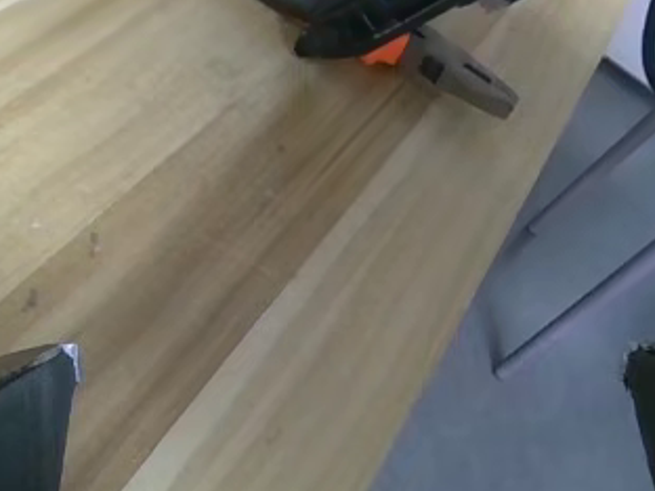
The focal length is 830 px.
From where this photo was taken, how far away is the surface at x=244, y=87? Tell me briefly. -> Roughly 31.9 cm.
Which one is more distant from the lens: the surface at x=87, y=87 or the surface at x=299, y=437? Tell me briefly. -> Looks like the surface at x=87, y=87.
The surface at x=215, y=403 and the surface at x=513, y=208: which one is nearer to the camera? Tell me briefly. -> Looks like the surface at x=215, y=403.
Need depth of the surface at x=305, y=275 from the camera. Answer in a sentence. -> That's 27.6 cm.
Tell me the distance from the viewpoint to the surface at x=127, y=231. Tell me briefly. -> About 25.7 cm from the camera.
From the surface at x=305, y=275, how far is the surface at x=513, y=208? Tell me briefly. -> About 10.5 cm, straight-line.
